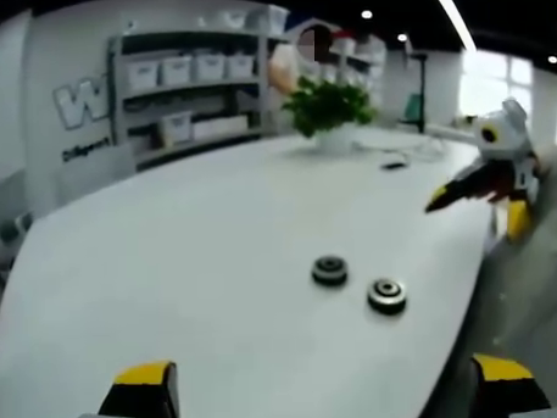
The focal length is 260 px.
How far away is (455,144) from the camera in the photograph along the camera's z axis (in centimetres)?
139.2

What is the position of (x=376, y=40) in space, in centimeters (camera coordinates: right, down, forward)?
(160.6, -317.1, 378.5)

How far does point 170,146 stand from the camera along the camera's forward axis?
2.209 m

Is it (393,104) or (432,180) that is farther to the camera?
(393,104)

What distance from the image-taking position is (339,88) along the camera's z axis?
857mm

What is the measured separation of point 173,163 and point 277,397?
1.120 meters

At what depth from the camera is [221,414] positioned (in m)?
0.149

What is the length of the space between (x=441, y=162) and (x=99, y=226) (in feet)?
3.806

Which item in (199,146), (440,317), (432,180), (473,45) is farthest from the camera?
(473,45)

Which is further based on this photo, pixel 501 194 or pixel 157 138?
pixel 157 138

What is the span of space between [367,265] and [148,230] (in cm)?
40.9

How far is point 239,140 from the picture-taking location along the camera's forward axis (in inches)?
121.32

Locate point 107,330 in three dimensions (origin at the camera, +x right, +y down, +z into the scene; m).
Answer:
(-0.209, 0.131, 0.232)

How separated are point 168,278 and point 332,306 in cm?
21.8

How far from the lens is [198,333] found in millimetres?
231

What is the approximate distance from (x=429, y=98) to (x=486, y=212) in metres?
4.993

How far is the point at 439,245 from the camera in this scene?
1.105 ft

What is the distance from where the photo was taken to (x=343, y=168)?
2.515ft

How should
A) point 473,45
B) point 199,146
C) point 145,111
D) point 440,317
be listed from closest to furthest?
point 440,317 < point 145,111 < point 199,146 < point 473,45

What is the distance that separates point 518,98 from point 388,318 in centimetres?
533.0

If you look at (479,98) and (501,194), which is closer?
(501,194)

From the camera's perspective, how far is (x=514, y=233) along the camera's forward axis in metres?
0.244

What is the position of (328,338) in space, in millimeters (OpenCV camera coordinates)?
(44, 119, 214)
